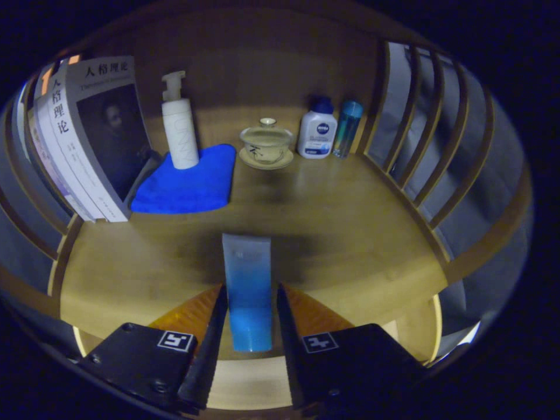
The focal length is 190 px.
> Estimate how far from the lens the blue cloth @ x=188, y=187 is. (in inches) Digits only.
9
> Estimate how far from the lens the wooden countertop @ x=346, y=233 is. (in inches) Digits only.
9
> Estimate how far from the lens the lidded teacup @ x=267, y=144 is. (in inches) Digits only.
10
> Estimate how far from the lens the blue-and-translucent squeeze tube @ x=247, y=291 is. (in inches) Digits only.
5
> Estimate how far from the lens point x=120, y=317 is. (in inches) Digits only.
4
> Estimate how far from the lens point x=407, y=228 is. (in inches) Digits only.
9
